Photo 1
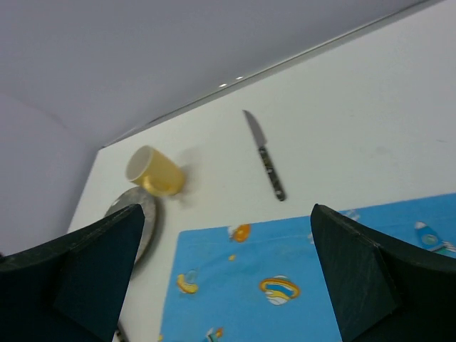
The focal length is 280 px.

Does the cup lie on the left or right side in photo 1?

Left

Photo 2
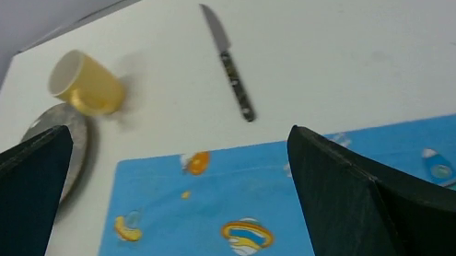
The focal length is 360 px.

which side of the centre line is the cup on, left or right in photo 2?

Left

